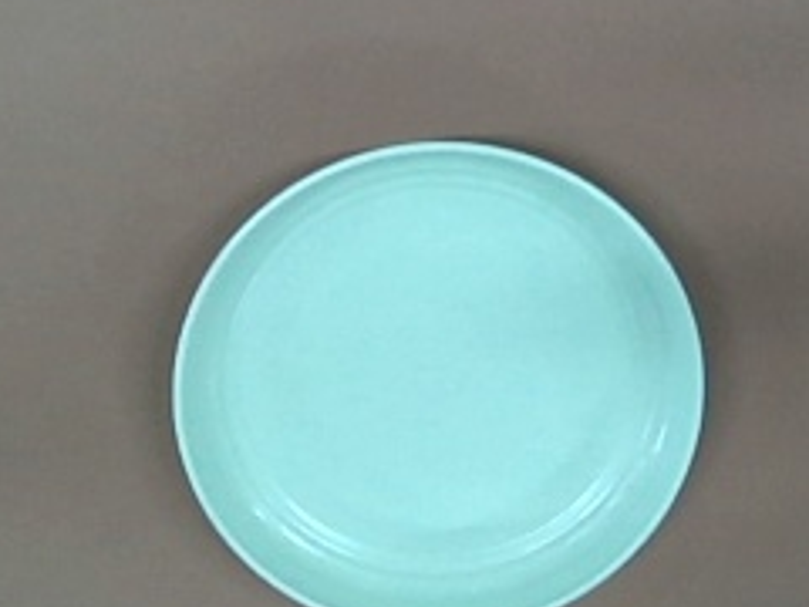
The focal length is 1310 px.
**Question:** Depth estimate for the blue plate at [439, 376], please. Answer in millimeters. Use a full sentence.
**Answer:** The blue plate at [439, 376] lies at roughly 506 mm from the camera.

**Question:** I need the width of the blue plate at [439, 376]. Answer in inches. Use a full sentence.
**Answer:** The breadth of the blue plate at [439, 376] is about 7.8 in.

